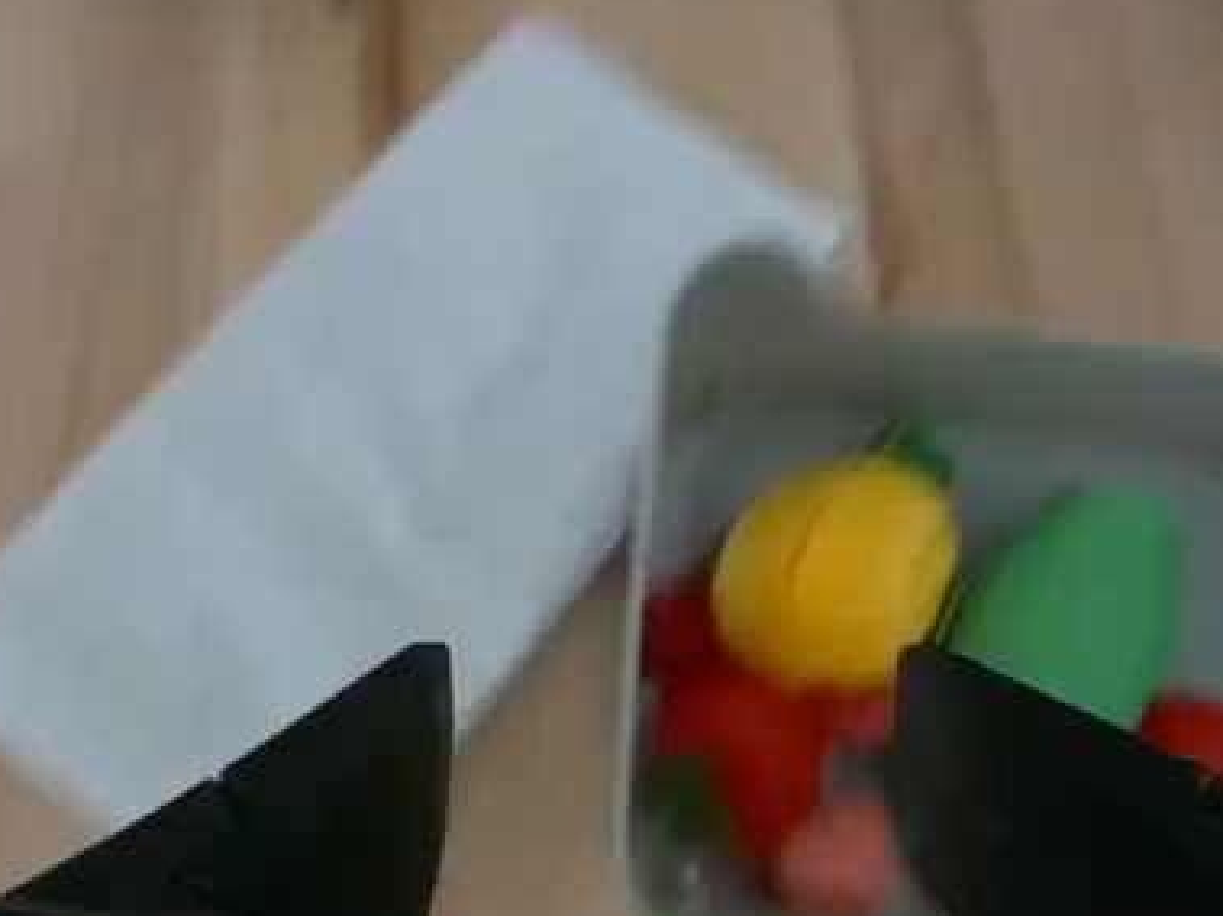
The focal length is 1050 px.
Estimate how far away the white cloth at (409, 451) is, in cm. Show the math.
True size ≈ 24.1 cm
Edges: (77, 806), (708, 133)
Size in pixels = √((708 - 77)² + (806 - 133)²) = 923 px
Distance = focal length · true size / size in pixels = 1050 · 24.1 / 923 = 27.4 cm
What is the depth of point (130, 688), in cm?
24.6
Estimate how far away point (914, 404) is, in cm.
26.9
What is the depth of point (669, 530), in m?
0.264
